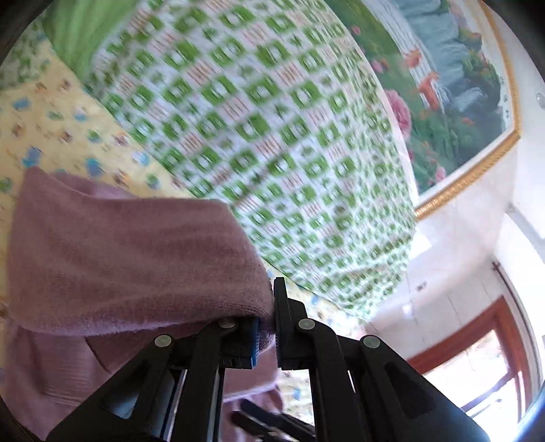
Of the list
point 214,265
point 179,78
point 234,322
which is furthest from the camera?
point 179,78

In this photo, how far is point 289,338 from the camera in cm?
7.3

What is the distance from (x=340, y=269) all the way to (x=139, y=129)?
62.3cm

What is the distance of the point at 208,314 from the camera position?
0.084 meters

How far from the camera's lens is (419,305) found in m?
1.518

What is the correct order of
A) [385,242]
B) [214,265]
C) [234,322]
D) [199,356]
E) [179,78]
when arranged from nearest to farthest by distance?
[199,356]
[234,322]
[214,265]
[179,78]
[385,242]

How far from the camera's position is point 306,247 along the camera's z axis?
1.696 ft

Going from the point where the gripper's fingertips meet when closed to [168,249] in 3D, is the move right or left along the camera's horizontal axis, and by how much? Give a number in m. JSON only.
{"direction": "left", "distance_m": 0.065}

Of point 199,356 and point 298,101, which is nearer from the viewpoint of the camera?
point 199,356

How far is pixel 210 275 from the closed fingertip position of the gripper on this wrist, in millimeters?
41

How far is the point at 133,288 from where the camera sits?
0.097 meters

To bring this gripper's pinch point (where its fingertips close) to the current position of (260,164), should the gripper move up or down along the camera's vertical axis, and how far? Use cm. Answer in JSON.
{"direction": "up", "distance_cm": 14.9}

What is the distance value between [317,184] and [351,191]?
9.5 cm

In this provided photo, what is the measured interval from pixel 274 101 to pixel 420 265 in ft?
4.746

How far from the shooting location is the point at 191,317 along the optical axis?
0.084m

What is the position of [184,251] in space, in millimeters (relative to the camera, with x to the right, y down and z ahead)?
(-53, 14, 124)

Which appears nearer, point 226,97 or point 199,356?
point 199,356

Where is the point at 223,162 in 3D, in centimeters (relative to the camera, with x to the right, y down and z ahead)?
(-8.1, -12.1, 36.1)

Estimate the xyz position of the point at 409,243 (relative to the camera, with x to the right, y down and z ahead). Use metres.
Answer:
(0.556, 0.058, 0.689)

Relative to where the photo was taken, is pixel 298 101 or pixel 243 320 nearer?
pixel 243 320

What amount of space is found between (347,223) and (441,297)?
6.062ft

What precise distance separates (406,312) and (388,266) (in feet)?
4.679

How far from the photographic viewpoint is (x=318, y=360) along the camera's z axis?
55mm

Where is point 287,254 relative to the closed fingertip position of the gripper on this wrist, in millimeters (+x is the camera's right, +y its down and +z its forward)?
(49, 31, 391)

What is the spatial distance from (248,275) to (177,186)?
30.9 centimetres

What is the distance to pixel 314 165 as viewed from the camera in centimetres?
37.6

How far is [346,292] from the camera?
0.679 m
